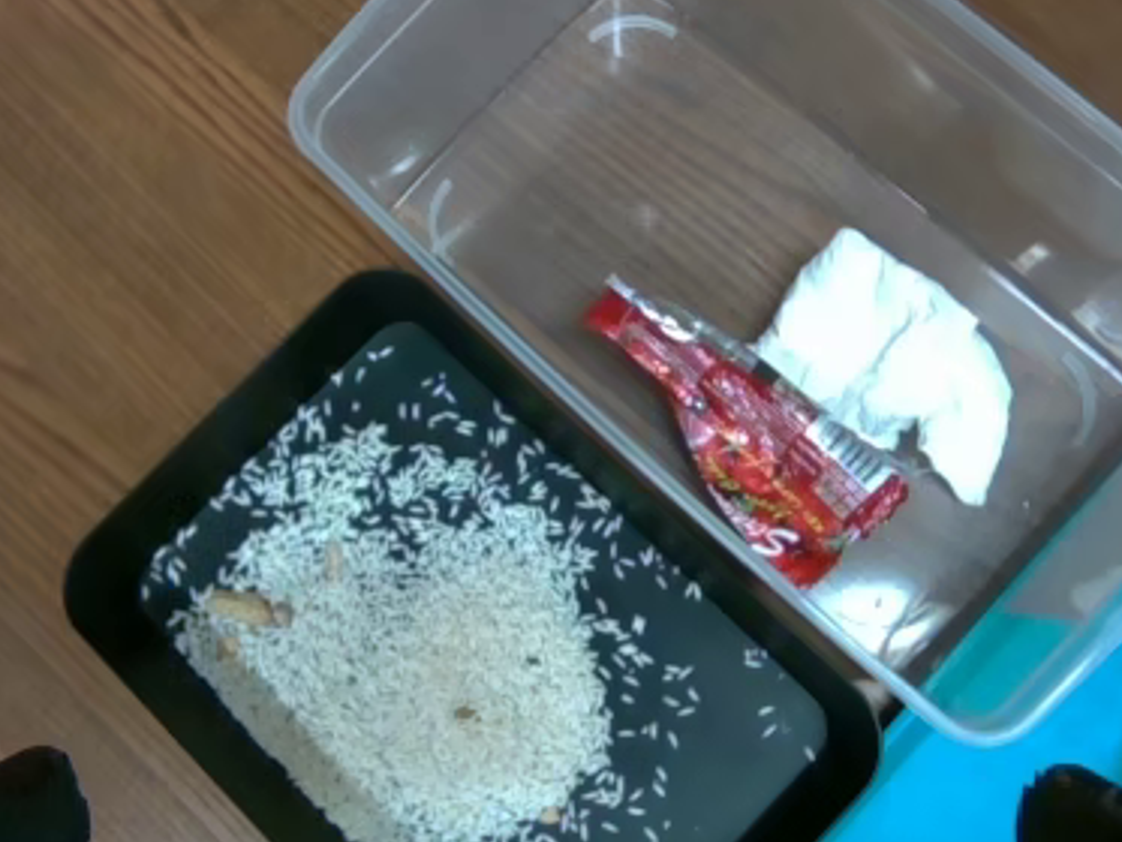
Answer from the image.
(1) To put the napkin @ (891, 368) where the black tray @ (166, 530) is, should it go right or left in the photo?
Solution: Left.
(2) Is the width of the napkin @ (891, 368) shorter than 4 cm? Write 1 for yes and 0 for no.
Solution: 0
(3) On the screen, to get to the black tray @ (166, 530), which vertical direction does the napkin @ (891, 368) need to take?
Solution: Down.
